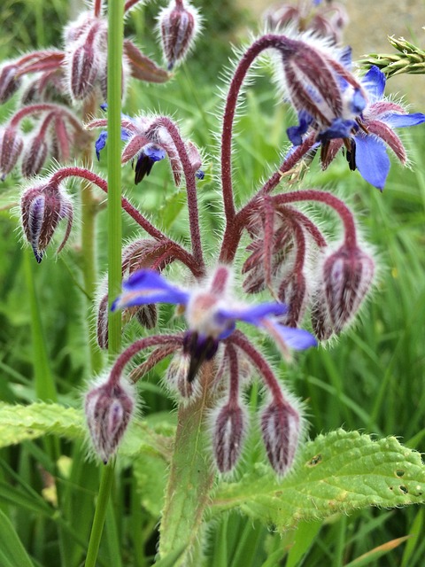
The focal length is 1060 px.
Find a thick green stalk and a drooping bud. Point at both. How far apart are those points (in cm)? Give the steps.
Thick green stalk: at (91, 245), depth ≈ 21.3 cm
Drooping bud: at (320, 89), depth ≈ 13.4 cm
Difference in the image plane ≈ 4.2 cm
Depth difference = 21.3 − 13.4 = 7.9 cm
Straight-line distance = √(difference in the image plane² + depth difference²) = √(4.2² + 7.9²) = 8.9 cm
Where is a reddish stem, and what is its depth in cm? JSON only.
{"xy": [131, 212], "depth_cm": 15.2}
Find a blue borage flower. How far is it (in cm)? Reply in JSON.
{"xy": [211, 314], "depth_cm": 12.4}
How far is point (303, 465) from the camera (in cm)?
15.8
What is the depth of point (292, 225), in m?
0.144
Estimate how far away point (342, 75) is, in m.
0.137
